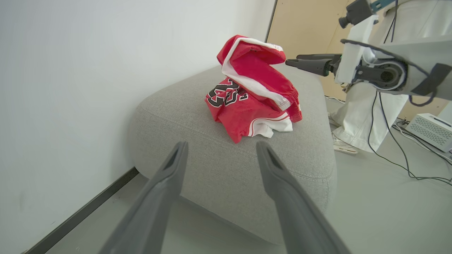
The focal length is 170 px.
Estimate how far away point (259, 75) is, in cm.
33.8
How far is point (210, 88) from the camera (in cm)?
53.6
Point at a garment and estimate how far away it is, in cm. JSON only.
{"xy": [251, 101], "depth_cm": 33.2}
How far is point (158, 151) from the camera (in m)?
0.445
